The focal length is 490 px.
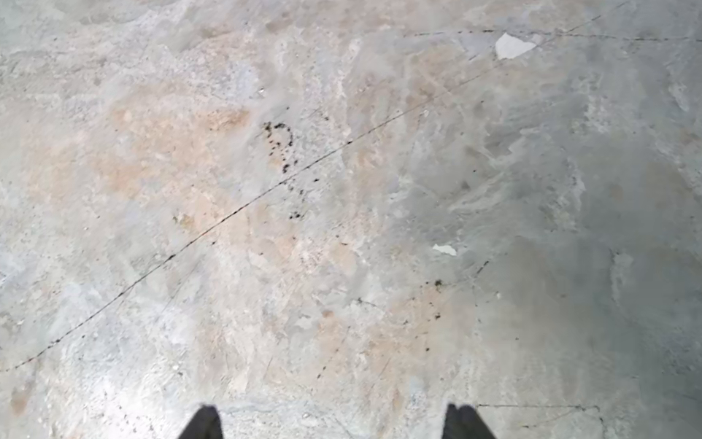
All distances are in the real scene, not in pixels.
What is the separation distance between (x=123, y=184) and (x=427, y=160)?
176mm

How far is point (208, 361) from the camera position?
0.851 feet

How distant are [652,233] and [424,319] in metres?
0.11

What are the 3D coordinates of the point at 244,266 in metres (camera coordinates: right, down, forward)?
(-0.057, 0.022, 0.265)

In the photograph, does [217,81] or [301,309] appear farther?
[217,81]

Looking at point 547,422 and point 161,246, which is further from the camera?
point 161,246

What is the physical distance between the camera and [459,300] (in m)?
0.25

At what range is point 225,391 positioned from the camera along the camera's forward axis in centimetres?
25.6

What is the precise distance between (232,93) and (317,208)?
0.279 feet

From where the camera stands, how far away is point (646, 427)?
0.23 meters

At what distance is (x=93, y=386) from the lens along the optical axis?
265 millimetres

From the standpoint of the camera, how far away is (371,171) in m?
0.27

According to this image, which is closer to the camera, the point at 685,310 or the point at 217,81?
the point at 685,310

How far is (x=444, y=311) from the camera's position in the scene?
24.8 cm

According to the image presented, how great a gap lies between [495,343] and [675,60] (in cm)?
16.6

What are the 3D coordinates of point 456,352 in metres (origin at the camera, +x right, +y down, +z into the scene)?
(0.049, 0.057, 0.245)

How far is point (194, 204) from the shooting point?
0.904 ft

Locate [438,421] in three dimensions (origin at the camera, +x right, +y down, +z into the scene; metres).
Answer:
(0.039, 0.085, 0.241)

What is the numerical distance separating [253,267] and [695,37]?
258 millimetres

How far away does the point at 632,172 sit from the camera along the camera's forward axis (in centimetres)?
24.9

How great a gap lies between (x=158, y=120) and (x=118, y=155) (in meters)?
0.03
